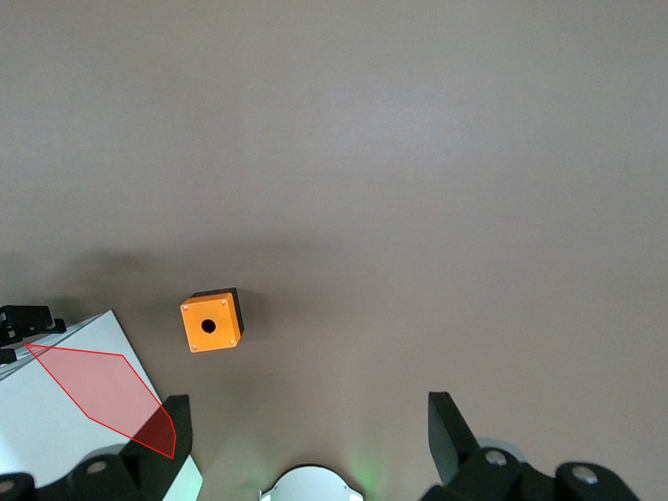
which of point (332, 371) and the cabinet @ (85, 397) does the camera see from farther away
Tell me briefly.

Of point (332, 371) and the cabinet @ (85, 397), the more remote from the camera is point (332, 371).

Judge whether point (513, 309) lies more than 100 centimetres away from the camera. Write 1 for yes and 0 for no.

0

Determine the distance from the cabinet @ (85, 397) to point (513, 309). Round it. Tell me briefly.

The Euclidean distance from the cabinet @ (85, 397) to point (513, 309) measures 66 centimetres.

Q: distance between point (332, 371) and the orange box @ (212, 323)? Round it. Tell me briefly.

The distance from point (332, 371) to the orange box @ (212, 323) is 22 centimetres.

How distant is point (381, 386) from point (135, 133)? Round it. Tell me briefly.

distance from point (135, 133) to point (381, 386) is roughly 58 centimetres

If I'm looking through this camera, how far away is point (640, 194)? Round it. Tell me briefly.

Along the camera's viewing axis, point (640, 194) is 64 centimetres out.

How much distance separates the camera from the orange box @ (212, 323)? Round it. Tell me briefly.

From the lens, the orange box @ (212, 323) is about 62 centimetres away.

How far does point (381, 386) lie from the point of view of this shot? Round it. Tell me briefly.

From the lens, point (381, 386) is about 70 centimetres away.

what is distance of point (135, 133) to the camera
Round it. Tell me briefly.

The camera is separated from point (135, 133) by 61 centimetres.

